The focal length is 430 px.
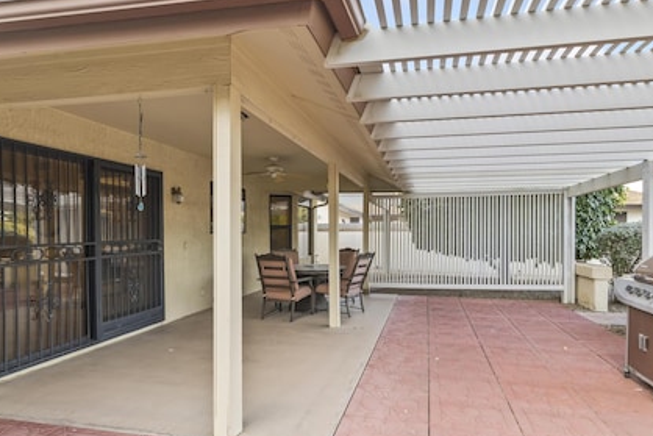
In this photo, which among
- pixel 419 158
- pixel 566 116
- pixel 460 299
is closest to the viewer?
pixel 566 116

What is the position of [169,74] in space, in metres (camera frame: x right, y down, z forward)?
(-1.02, -0.93, 2.87)

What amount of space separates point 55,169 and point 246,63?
2897mm

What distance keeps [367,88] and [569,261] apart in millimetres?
7498

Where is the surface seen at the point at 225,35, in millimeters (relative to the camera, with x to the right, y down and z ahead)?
(-585, -1055, 2584)

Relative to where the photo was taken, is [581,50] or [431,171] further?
[431,171]

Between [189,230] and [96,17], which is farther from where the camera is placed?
[189,230]

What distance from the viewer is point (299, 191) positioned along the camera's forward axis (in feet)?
37.0

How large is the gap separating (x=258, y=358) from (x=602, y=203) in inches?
384

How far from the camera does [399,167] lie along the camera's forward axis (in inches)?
284

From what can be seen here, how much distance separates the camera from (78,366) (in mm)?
4331

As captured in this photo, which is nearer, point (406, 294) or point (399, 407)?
point (399, 407)

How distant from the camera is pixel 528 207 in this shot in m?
9.66

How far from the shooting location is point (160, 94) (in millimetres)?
2939

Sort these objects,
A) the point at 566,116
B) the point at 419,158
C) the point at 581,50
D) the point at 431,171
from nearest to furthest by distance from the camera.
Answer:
the point at 581,50, the point at 566,116, the point at 419,158, the point at 431,171

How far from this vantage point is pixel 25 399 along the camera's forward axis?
11.3 ft

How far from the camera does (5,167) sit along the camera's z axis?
4019 millimetres

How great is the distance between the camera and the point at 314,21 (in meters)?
2.38

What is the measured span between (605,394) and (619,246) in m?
6.56

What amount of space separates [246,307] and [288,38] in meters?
6.02

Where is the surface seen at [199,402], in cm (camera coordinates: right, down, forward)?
(-103, 149, 341)

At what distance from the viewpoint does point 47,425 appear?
118 inches

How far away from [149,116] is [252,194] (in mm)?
5114
